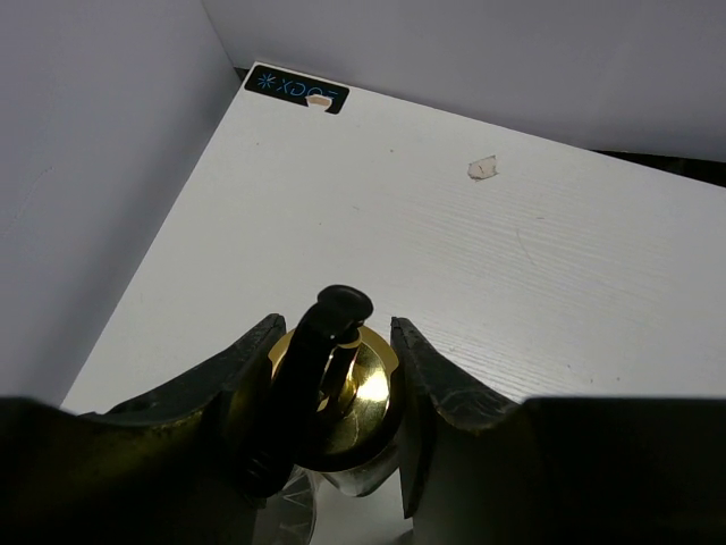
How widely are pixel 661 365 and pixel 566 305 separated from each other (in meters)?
0.08

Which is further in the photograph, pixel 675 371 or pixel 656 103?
pixel 656 103

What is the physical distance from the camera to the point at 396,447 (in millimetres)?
115

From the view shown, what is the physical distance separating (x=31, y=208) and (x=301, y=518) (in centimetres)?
30.7

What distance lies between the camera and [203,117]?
48.3 centimetres

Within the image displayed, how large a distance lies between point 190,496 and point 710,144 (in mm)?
501

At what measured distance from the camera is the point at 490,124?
439 mm

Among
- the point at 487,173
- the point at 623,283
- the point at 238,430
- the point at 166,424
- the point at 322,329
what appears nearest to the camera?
the point at 166,424

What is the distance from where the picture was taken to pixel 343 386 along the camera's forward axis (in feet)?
0.37

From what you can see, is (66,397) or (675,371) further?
(66,397)

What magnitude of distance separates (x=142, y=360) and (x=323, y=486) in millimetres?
189

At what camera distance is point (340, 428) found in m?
0.11

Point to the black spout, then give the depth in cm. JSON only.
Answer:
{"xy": [321, 341], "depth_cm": 10.8}

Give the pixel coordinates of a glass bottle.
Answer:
[297,508]

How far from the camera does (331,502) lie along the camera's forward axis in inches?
13.18

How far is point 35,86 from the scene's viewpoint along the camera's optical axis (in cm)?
31.1

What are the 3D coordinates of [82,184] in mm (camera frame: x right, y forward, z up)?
(-229, 371, 77)

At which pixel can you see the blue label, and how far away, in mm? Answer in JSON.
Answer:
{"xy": [300, 90], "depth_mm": 462}

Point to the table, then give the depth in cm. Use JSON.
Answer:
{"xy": [489, 273], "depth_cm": 38.1}

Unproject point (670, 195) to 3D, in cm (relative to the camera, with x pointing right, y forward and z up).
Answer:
(27.9, 38.8, 7.1)

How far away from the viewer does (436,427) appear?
0.06 m
